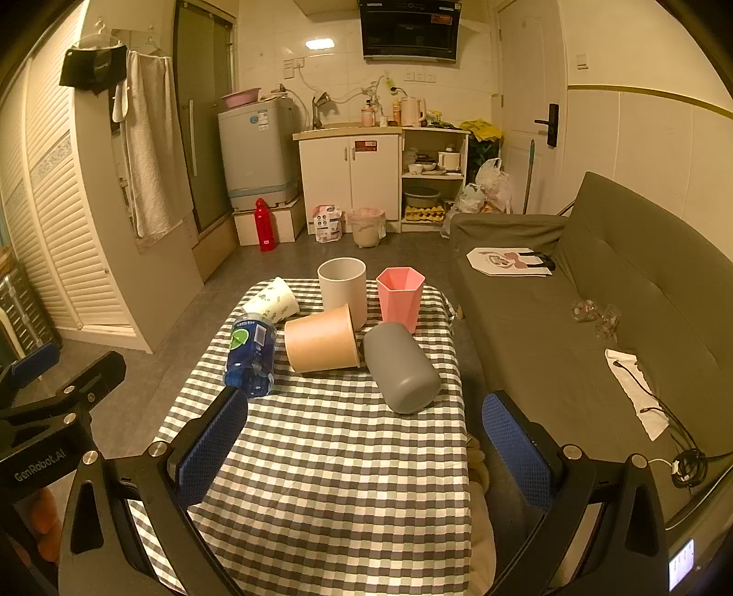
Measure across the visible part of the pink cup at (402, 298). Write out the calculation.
Actual size ≈ 6.0 cm
Edges: (378, 294), (420, 302)
Size in the image = √((420 − 378)² + (302 − 294)²) = 43 px
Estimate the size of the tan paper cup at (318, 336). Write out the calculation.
Actual size ≈ 7.3 cm
Edges: (314, 314), (326, 369)
Size in the image = √((326 − 314)² + (369 − 314)²) = 56 px
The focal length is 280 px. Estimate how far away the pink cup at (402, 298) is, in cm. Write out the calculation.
Distance = focal length × actual size / size in the image = 280 × 6.0 / 43 = 39.1 cm
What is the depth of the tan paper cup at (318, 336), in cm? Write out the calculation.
Distance = focal length × actual size / size in the image = 280 × 7.3 / 56 = 36.5 cm
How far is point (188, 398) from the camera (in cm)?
33.7
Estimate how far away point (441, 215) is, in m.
2.03
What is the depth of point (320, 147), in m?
1.71
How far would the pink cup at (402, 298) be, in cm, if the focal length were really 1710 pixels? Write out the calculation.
Distance = focal length × actual size / size in the image = 1710 × 6.0 / 43 = 238.6 cm
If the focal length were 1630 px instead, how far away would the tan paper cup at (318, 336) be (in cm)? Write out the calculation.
Distance = focal length × actual size / size in the image = 1630 × 7.3 / 56 = 212.5 cm
